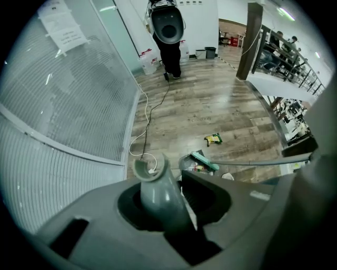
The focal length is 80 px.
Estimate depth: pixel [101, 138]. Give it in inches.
The depth is 24.9 in.
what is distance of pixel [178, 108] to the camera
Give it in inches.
41.3 in.
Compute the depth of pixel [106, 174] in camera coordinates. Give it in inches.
The camera is 23.7 in from pixel [106, 174].
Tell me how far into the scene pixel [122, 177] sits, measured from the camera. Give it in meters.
Looks like 0.773 m.
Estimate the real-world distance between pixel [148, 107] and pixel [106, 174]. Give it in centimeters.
Approximately 103.8 cm.
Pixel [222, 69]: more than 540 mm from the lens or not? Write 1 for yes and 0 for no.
1
